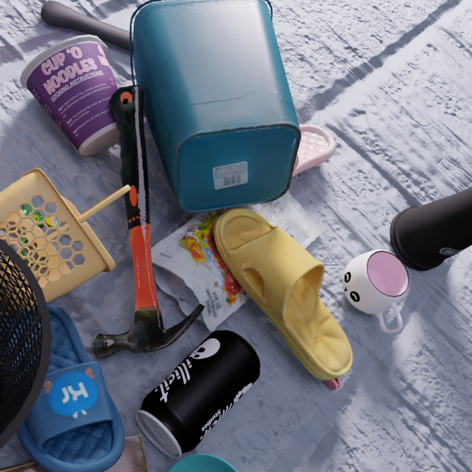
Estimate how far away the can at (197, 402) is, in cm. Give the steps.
Edges: (150, 441), (249, 343)
True size ≈ 16.4 cm
Size in the image = sqrt((249 - 150)^2 + (441 - 343)^2) = 139 px
Focal length ≈ 600 px
Depth = focal length * true size / size in the image = 600 * 16.4 / 139 = 70.8 cm
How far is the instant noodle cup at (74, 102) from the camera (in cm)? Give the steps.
Edges: (41, 52), (118, 142)
True size ≈ 16.0 cm
Size in the image = sqrt((118 - 41)^2 + (142 - 52)^2) = 118 px
Depth = focal length * true size / size in the image = 600 * 16.0 / 118 = 81.4 cm
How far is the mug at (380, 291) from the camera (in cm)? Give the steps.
Edges: (383, 249), (383, 331)
True size ≈ 11.9 cm
Size in the image = 331 - 249 = 82 px
Depth = focal length * true size / size in the image = 600 * 11.9 / 82 = 87.1 cm
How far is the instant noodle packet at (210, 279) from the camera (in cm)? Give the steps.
Edges: (173, 298), (289, 193)
True size ≈ 21.9 cm
Size in the image = sqrt((289 - 173)^2 + (298 - 193)^2) = 156 px
Depth = focal length * true size / size in the image = 600 * 21.9 / 156 = 84.2 cm
